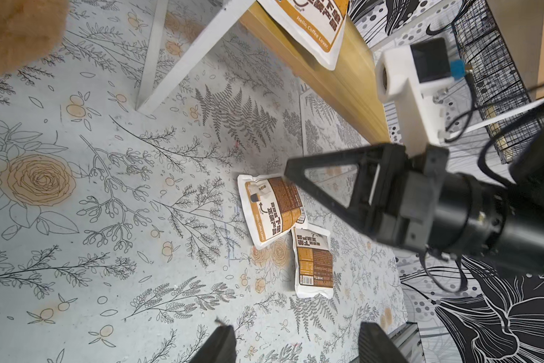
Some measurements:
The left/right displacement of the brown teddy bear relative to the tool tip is 17 cm to the left.
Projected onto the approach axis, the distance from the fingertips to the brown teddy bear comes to 11 cm.
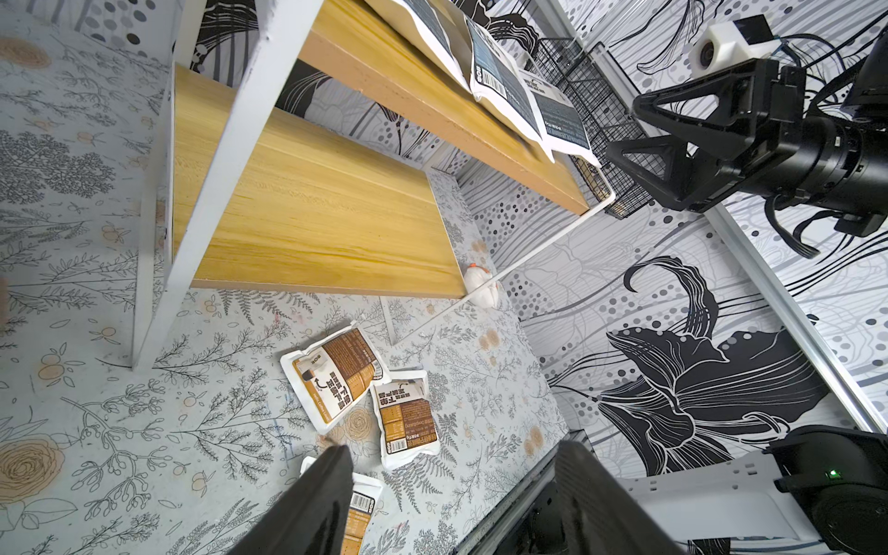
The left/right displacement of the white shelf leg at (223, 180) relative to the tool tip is 10 cm to the left.
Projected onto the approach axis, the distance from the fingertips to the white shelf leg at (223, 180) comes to 8 cm.
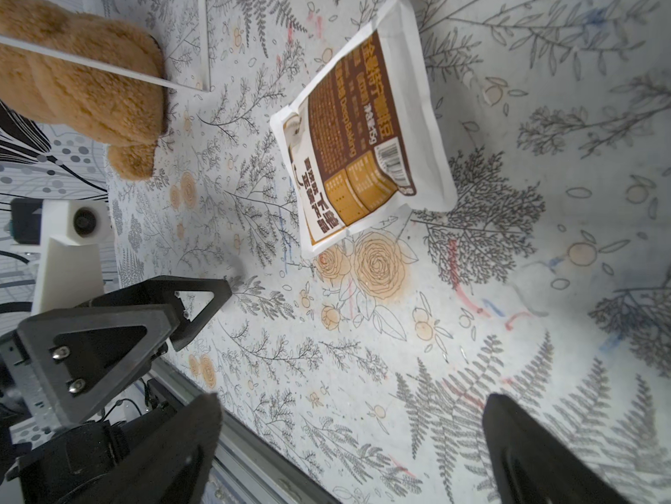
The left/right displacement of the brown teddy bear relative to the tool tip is 24 cm to the left.
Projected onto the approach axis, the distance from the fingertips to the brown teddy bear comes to 25 cm.
